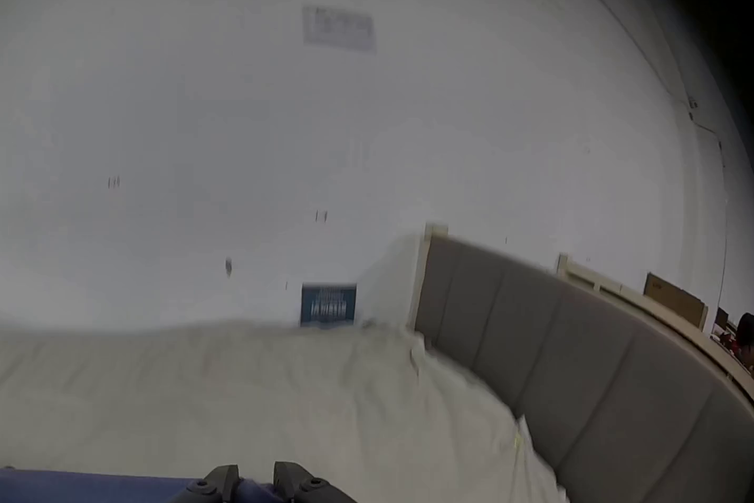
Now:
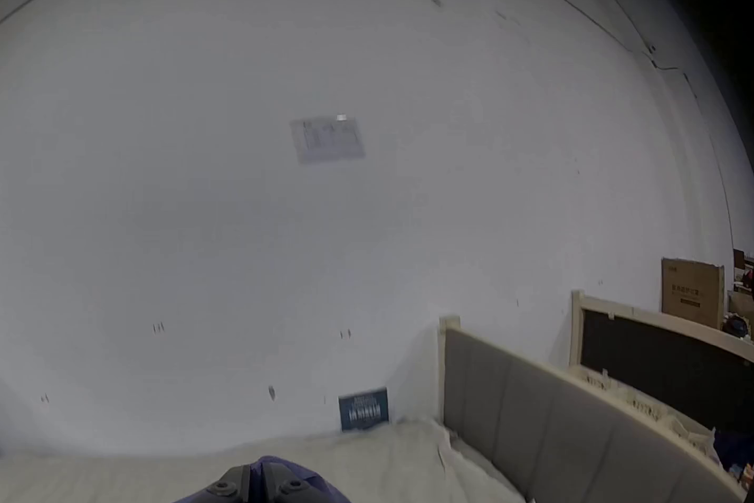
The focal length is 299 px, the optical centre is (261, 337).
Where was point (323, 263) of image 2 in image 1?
[309, 135]
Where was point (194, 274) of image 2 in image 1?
[165, 125]
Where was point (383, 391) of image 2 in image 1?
[352, 288]
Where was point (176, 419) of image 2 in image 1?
[117, 289]
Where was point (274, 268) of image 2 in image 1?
[254, 130]
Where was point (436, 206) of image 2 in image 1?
[440, 115]
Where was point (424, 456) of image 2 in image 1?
[393, 358]
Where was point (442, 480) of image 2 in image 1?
[415, 383]
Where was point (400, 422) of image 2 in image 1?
[367, 326]
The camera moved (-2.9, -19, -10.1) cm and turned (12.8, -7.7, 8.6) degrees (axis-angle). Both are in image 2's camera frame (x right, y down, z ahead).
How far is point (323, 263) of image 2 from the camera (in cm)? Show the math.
In image 1: (309, 135)
Lens distortion: too large to triangulate
Estimated depth ≈ 91.2 cm
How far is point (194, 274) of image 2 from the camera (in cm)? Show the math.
In image 1: (165, 125)
Lens distortion: too large to triangulate
Estimated depth ≈ 93.6 cm
